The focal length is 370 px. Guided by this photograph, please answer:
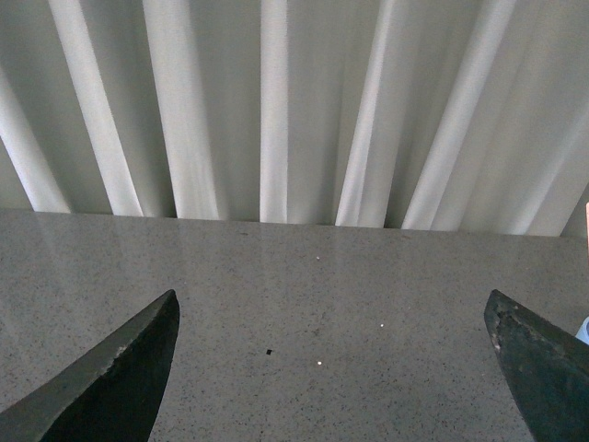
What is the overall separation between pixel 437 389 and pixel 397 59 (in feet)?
1.318

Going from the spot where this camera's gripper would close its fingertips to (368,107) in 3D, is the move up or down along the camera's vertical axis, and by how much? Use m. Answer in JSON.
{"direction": "up", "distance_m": 0.189}

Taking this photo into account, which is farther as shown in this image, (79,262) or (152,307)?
(79,262)

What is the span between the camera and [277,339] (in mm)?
439

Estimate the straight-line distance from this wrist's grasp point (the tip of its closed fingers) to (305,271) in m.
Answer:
0.453

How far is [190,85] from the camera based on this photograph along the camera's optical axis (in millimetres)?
519

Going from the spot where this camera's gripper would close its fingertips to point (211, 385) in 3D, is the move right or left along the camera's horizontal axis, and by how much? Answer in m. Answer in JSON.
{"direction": "left", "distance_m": 0.096}

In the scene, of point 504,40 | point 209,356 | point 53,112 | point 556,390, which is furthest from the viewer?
point 53,112

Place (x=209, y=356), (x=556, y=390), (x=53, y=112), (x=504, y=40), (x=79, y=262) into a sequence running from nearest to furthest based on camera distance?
(x=556, y=390)
(x=209, y=356)
(x=504, y=40)
(x=79, y=262)
(x=53, y=112)

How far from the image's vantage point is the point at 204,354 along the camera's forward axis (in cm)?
41.9

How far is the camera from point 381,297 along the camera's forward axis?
1.655 ft

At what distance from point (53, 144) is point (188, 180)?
0.801 ft

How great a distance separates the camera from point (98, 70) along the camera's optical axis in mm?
507

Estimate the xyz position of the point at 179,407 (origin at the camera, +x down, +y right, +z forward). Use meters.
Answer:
(0.180, -0.114, 0.363)

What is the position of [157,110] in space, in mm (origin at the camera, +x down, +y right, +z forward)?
(-187, -219, 588)

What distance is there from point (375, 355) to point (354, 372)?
3.4 centimetres

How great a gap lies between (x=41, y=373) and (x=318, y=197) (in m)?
0.459

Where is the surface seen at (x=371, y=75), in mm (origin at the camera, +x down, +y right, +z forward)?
(-201, 103, 490)

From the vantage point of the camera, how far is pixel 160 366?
8.7 centimetres

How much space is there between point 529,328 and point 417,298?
44.5 cm

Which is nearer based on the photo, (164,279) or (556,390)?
(556,390)

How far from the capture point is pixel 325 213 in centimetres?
67.9

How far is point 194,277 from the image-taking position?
53.3cm

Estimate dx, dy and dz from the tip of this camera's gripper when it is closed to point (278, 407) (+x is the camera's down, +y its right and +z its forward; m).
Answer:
(0.160, -0.025, 0.264)

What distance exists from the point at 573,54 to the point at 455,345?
42.8 centimetres

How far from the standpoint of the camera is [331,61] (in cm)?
52.5

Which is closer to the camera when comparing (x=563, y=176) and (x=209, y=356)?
(x=209, y=356)
